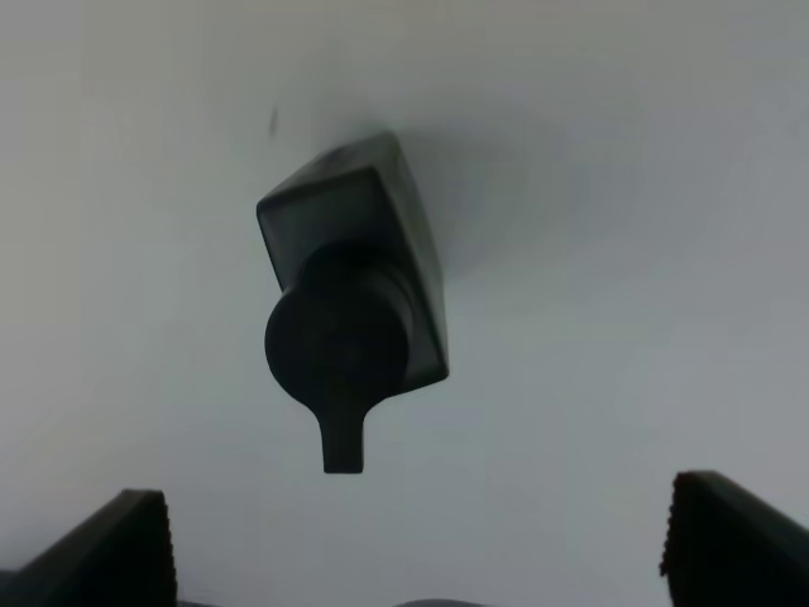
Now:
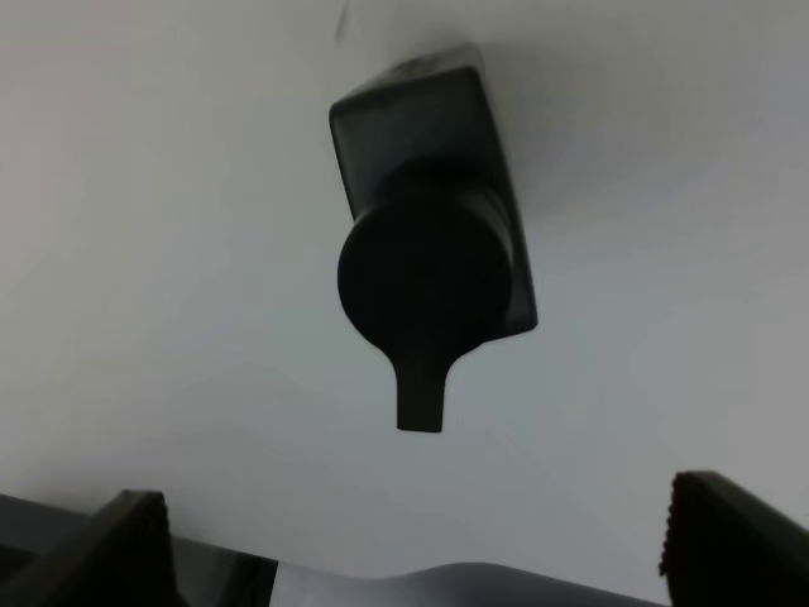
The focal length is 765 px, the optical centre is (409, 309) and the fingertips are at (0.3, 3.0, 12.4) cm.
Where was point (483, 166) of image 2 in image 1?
[389, 246]
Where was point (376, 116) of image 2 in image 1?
[295, 210]
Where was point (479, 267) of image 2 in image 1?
[380, 335]
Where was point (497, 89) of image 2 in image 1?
[416, 168]
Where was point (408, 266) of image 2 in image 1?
[322, 337]
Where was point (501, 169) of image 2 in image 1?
[405, 248]
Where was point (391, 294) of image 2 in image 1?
[310, 360]
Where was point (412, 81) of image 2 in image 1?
[325, 180]
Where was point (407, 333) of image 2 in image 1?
[326, 391]
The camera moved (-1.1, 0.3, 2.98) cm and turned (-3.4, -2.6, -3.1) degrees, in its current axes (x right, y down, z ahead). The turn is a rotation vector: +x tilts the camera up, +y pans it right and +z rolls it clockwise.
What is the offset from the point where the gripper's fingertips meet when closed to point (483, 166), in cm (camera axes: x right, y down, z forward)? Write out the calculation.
Same point in image 1: (389, 246)
Lens distortion: small
Corrected for the turn = (389, 246) rotated by (3.4, 2.6, 3.1) degrees = (428, 200)
Shift in x = 428 − 483 = -55 px
Pixels from centre = 428 − 409 = 19 px
Depth = (focal length × move right − pixels from centre × move ahead) / shift = (765 × (-1.1) − 19 × 2.98) / (-55) = (-841.5 − 56.62) / (-55) = -898.12 / (-55) = 16.3 cm
Right of the camera = (x − centre x) × depth / focal length = (483 − 409) × 16.3 / 765 = 1.6 cm
Down from the camera = (y − centre y) × depth / focal length = (166 − 309) × 16.3 / 765 = -3.0 cm
Offset = (right, down, depth) − fingertips = (1.6, -3.0, 16.3) − (0.3, 3.0, 12.4) = (1.3, -6.0, 3.9) cm
Is that point where the fingertips would close? no
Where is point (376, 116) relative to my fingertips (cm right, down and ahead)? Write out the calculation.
Same point in image 1: (295, 210)
Lens distortion: small
Corrected for the turn = (295, 210) rotated by (3.4, 2.6, 3.1) degrees = (336, 159)
Shift in y = 159 − 116 = 43 px
Pixels from centre = 159 − 309 = -150 px
Depth = (focal length × move down − pixels from centre × move ahead) / shift = (765 × 0.3 − (-150) × 2.98) / 43 = (229.5 − (-447)) / 43 = 676.5 / 43 = 15.7 cm
Right of the camera = (x − centre x) × depth / focal length = (376 − 409) × 15.7 / 765 = -0.7 cm
Down from the camera = (y − centre y) × depth / focal length = (116 − 309) × 15.7 / 765 = -4.0 cm
Offset = (right, down, depth) − fingertips = (-0.7, -4.0, 15.7) − (0.3, 3.0, 12.4) = (-1.0, -7.0, 3.3) cm
Is that point where the fingertips would close? no
